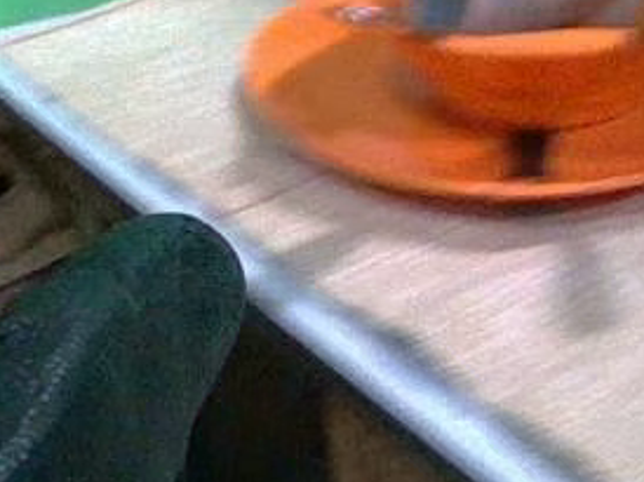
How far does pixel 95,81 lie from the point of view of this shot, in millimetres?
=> 443 millimetres
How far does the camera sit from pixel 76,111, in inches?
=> 16.5 inches
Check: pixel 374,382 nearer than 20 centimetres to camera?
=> no
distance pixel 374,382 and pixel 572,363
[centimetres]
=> 5.4 centimetres
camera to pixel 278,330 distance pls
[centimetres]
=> 29.5 centimetres
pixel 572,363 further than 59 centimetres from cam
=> no
